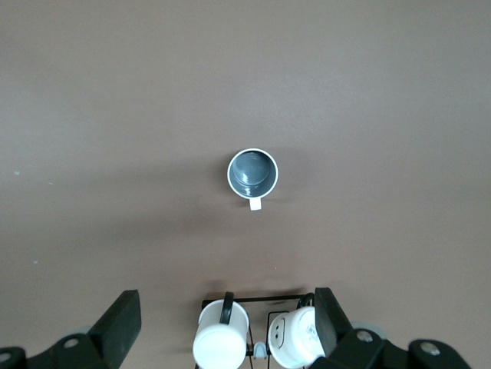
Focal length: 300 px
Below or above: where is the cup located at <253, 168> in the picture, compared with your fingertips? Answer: Above
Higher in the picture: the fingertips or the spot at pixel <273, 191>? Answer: The spot at pixel <273, 191>
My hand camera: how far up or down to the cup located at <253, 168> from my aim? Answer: Up 4.5cm
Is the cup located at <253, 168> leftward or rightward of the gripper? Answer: Right
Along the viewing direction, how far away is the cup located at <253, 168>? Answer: 57.0cm
